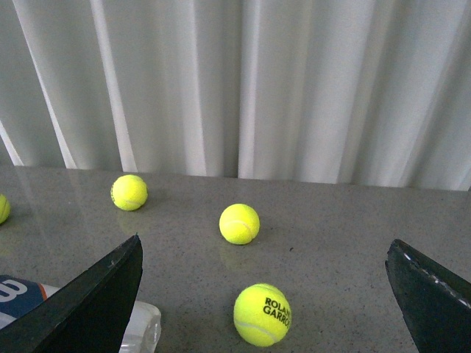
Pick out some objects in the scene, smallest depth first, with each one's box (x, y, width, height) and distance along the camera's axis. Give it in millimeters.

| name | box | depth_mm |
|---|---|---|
| yellow tennis ball | [233, 283, 58, 63] | 322 |
| yellow tennis ball | [219, 204, 41, 41] | 467 |
| yellow tennis ball | [0, 194, 10, 30] | 511 |
| yellow tennis ball | [110, 174, 38, 37] | 545 |

